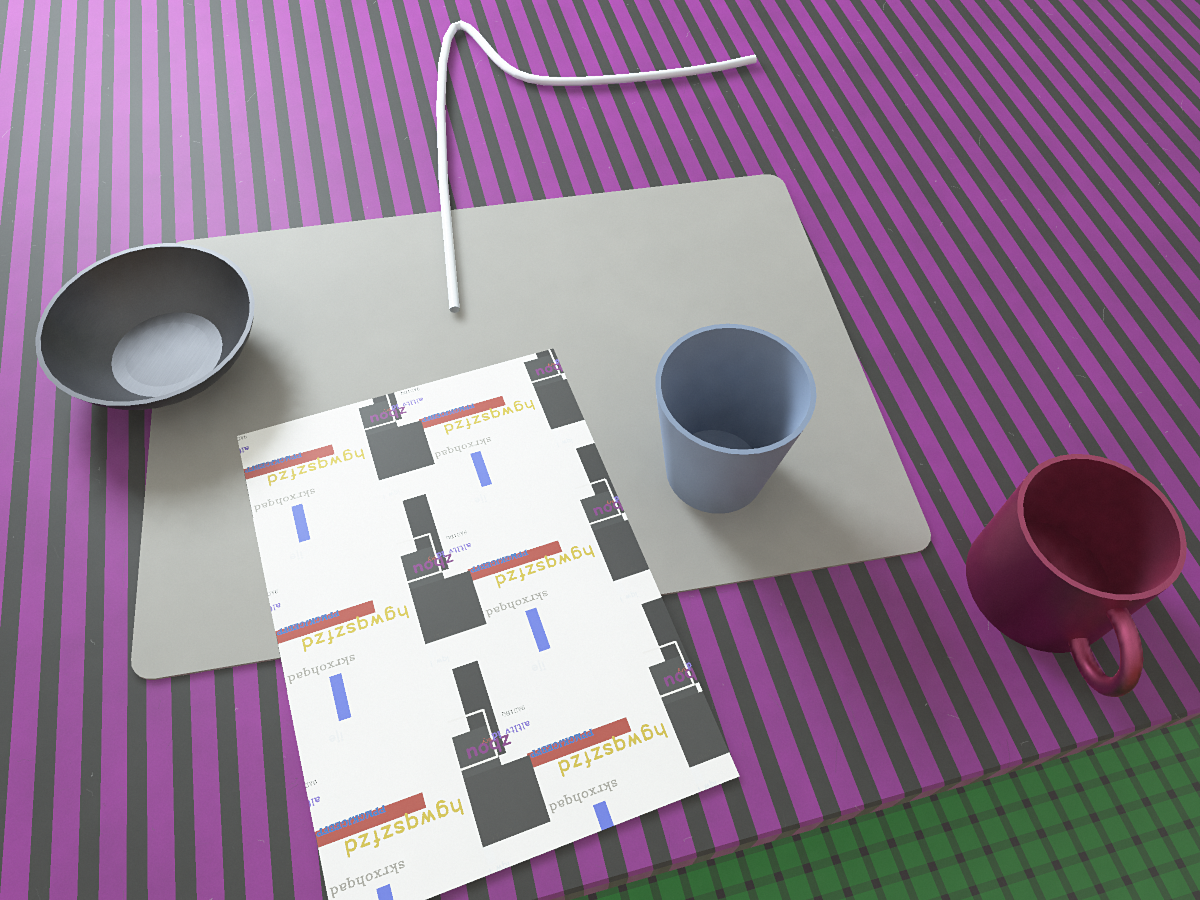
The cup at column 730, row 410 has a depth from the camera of 0.571 meters.
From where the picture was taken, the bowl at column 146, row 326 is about 0.621 meters away.
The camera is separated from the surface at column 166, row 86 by 0.763 meters.
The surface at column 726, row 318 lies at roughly 0.641 meters from the camera.
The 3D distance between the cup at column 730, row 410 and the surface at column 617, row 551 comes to 0.113 meters.
